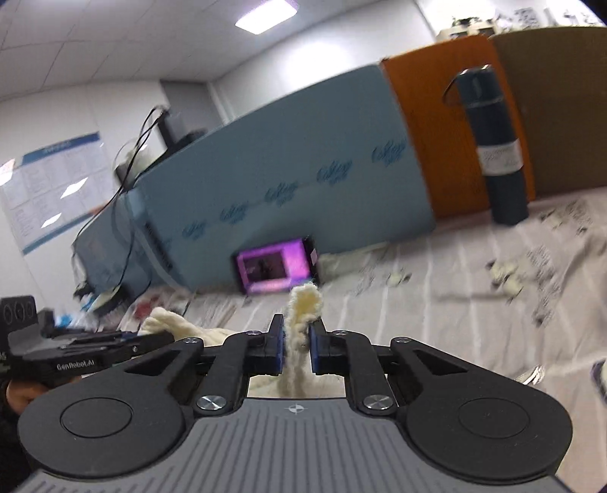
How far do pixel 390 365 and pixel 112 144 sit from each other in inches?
122.27

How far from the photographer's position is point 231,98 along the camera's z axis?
3.991 metres

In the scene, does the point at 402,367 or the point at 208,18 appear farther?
the point at 208,18

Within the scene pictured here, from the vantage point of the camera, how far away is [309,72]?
348.2 cm

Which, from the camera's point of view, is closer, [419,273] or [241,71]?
[419,273]

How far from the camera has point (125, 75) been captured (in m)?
2.350

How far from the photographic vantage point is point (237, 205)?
44.9cm

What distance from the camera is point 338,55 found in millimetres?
3240

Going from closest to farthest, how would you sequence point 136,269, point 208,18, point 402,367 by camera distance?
point 402,367 → point 136,269 → point 208,18

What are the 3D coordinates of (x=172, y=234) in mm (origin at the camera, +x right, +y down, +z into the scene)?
(-228, -31, 495)

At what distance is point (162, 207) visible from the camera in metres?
0.476

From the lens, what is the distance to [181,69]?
298.8cm

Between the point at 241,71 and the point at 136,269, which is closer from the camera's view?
the point at 136,269

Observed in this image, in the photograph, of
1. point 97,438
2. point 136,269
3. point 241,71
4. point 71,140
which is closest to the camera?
point 97,438

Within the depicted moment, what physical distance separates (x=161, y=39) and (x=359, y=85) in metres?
2.967

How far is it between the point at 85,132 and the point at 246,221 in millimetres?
2706

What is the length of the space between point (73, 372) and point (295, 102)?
0.419 m

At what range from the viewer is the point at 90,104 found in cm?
203.4

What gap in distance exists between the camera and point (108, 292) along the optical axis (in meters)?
0.670

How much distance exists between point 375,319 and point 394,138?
10.25 inches

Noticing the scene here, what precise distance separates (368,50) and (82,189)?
380.8cm

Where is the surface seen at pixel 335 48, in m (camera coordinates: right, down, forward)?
(0.594, -2.856, 3.195)

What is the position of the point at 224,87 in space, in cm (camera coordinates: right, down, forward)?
(-112.7, -266.1, 394.9)
